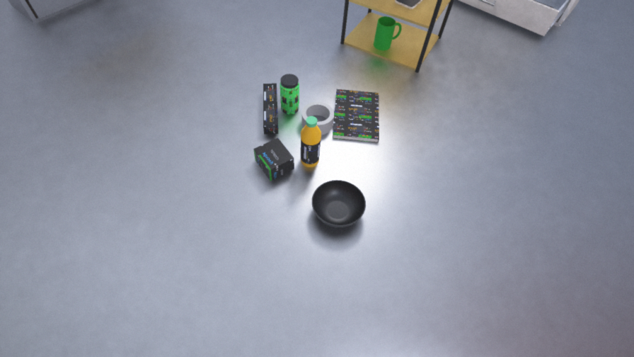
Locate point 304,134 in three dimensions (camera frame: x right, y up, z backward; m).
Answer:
(-0.034, 0.121, -1.019)

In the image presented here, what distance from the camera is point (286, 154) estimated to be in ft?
3.52

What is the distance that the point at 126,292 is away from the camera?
88.0 cm

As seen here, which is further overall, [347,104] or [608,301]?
[347,104]

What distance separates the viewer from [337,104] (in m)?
1.25

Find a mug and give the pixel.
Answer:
(385,32)

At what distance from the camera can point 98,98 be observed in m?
1.25

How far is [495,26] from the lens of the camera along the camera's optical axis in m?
1.60

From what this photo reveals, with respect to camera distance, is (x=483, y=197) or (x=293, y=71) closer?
(x=483, y=197)

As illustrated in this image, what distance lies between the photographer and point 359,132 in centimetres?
118.4

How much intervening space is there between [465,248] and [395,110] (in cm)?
52.3

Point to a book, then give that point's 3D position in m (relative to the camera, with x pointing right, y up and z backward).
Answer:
[356,116], at (0.131, 0.203, -1.226)

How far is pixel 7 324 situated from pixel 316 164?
32.69 inches

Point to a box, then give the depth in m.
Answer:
(270, 109), 1.194 m

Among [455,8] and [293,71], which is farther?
[455,8]

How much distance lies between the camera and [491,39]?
1.54 m

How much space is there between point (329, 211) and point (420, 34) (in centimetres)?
92.7

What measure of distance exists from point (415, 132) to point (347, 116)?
0.23 metres

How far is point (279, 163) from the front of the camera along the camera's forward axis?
3.456 feet

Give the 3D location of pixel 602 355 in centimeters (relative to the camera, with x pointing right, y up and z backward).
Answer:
(64.6, -39.9, -84.5)
